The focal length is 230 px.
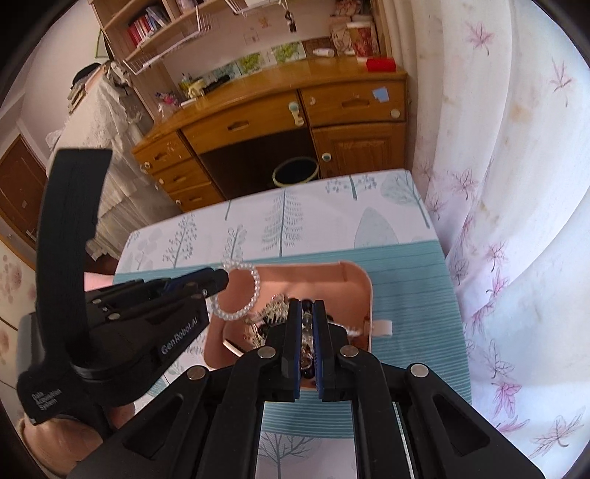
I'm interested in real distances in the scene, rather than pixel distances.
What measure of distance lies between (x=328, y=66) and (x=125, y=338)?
939mm

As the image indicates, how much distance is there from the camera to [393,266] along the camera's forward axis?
26.8 centimetres

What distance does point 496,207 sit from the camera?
10.33 inches

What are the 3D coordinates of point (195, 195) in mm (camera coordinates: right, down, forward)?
(-560, -295, 1038)

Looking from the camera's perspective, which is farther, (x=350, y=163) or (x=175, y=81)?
(x=175, y=81)

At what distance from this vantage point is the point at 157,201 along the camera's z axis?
1.06 meters

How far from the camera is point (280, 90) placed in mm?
582

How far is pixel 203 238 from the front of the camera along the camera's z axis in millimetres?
381

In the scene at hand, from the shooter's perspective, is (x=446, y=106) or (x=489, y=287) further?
(x=489, y=287)

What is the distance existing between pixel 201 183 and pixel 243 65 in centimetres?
70.4

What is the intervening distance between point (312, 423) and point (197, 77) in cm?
152.7

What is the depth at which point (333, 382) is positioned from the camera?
0.223 ft

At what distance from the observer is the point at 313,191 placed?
0.37m

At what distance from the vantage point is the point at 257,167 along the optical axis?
1164 millimetres

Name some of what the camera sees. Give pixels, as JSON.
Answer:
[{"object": "clear-beaded bracelet", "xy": [236, 290]}]

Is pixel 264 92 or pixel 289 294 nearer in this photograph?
pixel 289 294

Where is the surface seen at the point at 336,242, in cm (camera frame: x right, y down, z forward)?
(4.3, -1.4, 30.6)

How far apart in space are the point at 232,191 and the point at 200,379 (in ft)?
3.70
